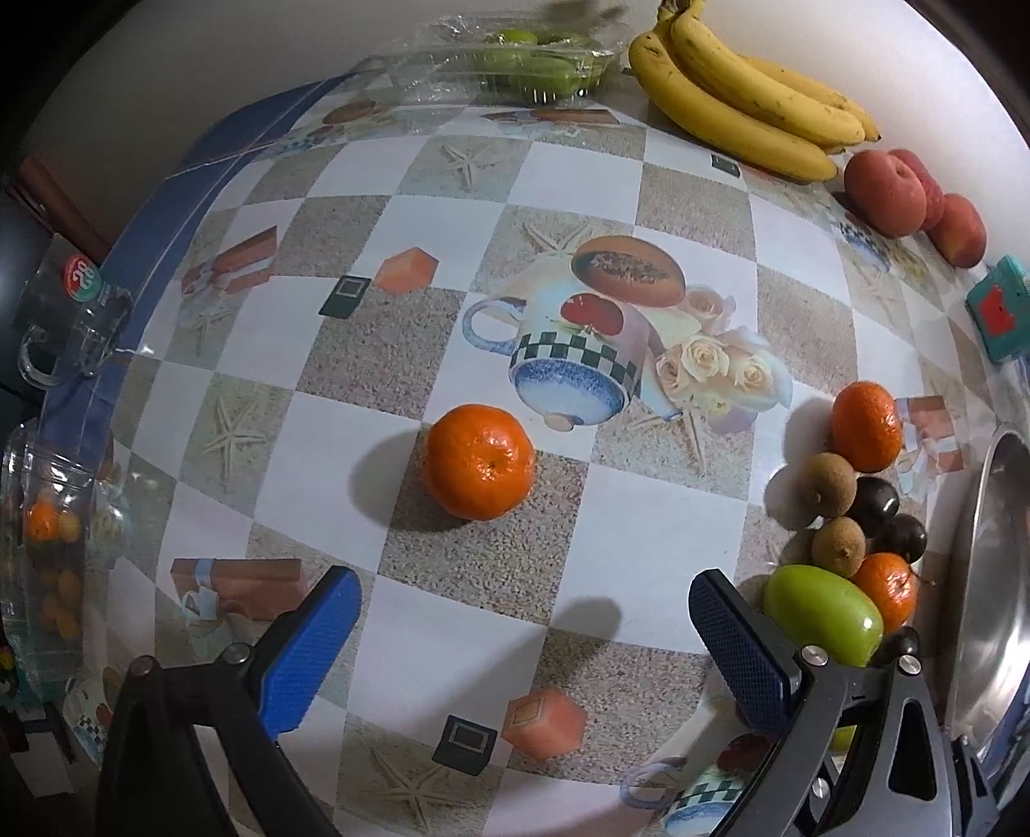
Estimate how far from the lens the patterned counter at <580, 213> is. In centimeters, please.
17.2cm.

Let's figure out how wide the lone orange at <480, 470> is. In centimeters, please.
3.5cm.

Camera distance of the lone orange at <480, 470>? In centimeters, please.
11.6cm.

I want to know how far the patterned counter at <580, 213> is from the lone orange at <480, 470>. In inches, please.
5.7in.

